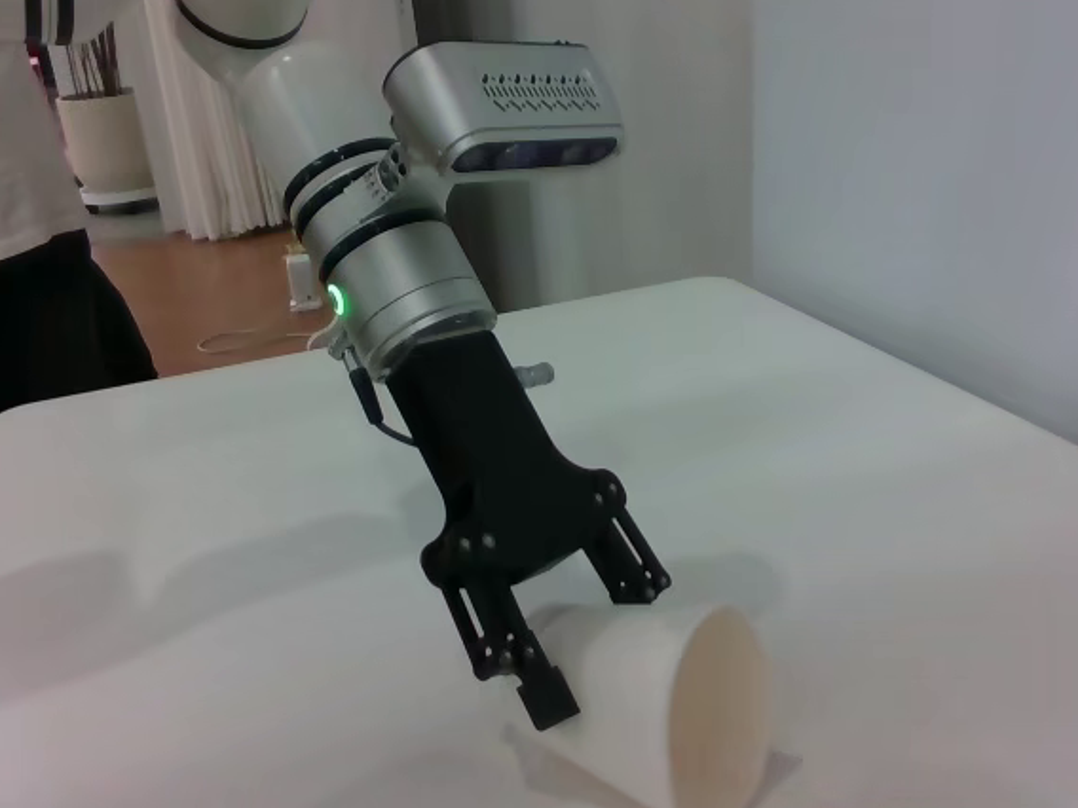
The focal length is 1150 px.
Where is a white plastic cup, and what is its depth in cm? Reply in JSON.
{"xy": [670, 683], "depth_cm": 40.2}
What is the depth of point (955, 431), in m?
0.734
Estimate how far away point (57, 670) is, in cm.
53.8
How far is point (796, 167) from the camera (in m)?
0.976
